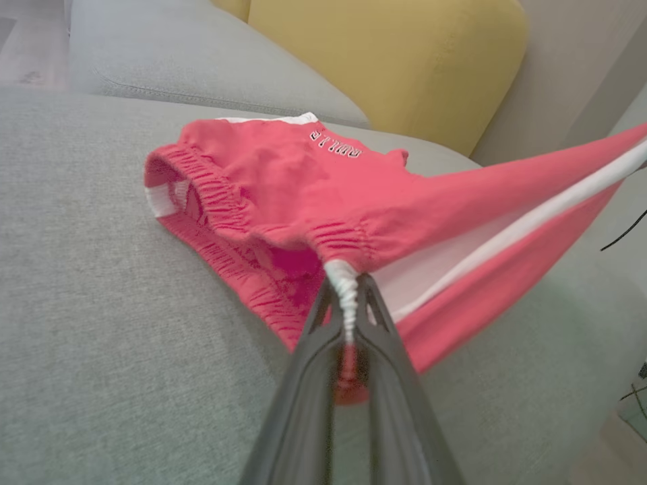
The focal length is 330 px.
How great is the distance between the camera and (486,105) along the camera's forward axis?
82.7 centimetres

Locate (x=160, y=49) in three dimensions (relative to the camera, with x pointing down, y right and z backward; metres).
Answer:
(-0.334, -0.282, -0.594)

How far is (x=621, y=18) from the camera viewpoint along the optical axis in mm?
646

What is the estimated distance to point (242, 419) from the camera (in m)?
0.14

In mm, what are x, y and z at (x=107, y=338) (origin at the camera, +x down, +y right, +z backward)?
(42, -93, -145)

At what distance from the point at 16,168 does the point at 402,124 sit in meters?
0.73

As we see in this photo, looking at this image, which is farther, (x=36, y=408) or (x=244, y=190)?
(x=244, y=190)

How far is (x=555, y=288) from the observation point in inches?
11.75

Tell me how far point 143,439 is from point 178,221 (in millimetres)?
117

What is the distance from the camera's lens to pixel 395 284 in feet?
0.40

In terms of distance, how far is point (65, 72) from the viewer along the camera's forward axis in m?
1.31

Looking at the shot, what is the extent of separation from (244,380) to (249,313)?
0.117ft

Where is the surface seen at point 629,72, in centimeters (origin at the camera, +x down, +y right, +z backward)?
(-39.0, 69.4, -68.6)

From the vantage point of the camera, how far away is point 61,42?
5.093 feet

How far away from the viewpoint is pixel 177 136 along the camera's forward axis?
294mm

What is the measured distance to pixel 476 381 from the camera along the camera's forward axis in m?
0.20

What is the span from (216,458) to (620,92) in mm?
1035

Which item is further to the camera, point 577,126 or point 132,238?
point 577,126

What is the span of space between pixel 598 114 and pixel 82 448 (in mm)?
1039

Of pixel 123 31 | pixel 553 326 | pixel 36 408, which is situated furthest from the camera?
pixel 123 31

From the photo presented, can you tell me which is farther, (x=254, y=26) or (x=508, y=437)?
(x=254, y=26)

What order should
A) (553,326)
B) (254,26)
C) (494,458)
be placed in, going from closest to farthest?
(494,458), (553,326), (254,26)

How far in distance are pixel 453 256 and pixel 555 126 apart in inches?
34.35
